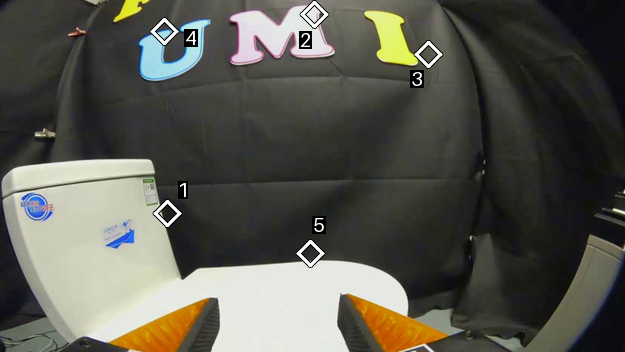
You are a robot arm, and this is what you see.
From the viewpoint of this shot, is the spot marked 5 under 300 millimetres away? No
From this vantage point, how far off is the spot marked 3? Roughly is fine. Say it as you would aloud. Seven hundred sixty-seven millimetres
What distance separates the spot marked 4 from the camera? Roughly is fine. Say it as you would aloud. Seven hundred thirteen millimetres
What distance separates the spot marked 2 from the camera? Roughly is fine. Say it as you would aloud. Seven hundred forty-two millimetres
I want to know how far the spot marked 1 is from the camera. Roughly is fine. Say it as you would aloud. Seven hundred thirty-four millimetres
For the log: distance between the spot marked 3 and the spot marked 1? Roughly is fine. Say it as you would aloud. One thousand one hundred seventy-five millimetres
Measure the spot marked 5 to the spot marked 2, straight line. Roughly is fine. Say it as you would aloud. Nine hundred eighty-six millimetres
